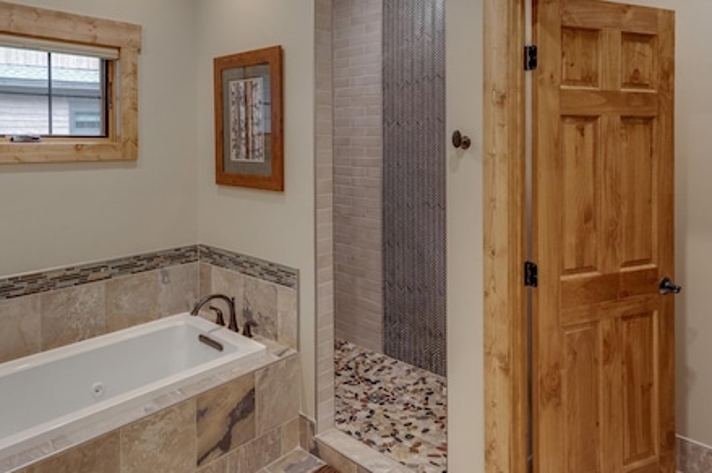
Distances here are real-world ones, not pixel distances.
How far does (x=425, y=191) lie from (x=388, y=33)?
1.12 metres

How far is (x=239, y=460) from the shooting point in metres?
2.64

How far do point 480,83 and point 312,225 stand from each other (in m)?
1.13

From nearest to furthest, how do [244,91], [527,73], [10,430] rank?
[527,73] < [10,430] < [244,91]

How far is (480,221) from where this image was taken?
7.00 ft

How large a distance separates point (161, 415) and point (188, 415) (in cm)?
14

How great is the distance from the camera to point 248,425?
2.67 m

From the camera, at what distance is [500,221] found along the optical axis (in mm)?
2043

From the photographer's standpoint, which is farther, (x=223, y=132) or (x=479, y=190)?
(x=223, y=132)

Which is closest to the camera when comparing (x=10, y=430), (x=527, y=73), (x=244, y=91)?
(x=527, y=73)

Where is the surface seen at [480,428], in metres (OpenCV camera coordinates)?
(0.49, 0.75, 2.23)

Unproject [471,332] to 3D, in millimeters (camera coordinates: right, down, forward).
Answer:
(451, 378, 2225)

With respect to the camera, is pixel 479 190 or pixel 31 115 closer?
pixel 479 190

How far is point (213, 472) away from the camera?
8.27 ft

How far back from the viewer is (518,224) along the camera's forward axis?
2.05 metres

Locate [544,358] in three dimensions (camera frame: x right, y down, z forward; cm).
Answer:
(71, 46, 215)

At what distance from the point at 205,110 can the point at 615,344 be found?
2583 millimetres

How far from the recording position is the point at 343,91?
4097mm

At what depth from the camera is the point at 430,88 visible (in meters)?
3.50

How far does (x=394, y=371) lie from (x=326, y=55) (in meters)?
2.17

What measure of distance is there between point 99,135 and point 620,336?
286 centimetres

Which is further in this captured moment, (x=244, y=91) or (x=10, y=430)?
(x=244, y=91)

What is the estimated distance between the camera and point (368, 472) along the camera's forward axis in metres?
2.62
